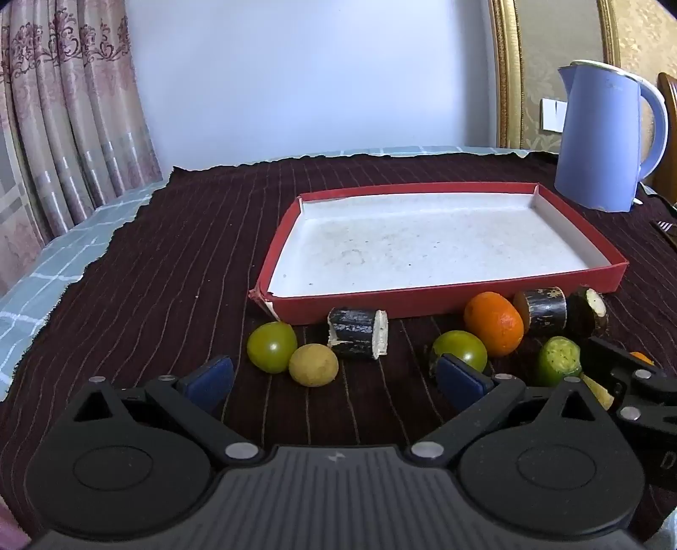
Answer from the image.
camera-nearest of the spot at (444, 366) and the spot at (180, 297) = The spot at (444, 366).
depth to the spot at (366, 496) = 1.8 inches.
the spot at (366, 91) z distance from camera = 31.9 inches.
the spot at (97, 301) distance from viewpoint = 11.7 inches.
